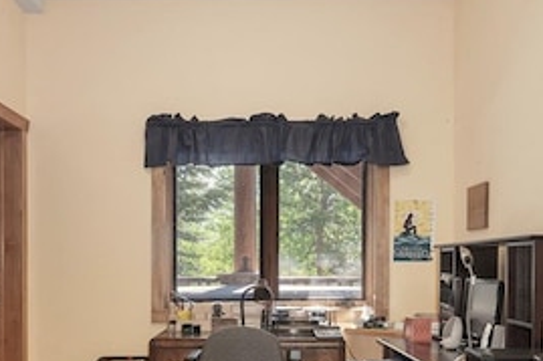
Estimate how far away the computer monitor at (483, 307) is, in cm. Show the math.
Edges: (486, 278), (476, 345)
Real size ≈ 34.1 cm
Size in pixels = √((486 − 476)² + (345 − 278)²) = 68 px
Focal length ≈ 530 px
Depth = focal length × real size / size in pixels = 530 × 34.1 / 68 = 265.8 cm
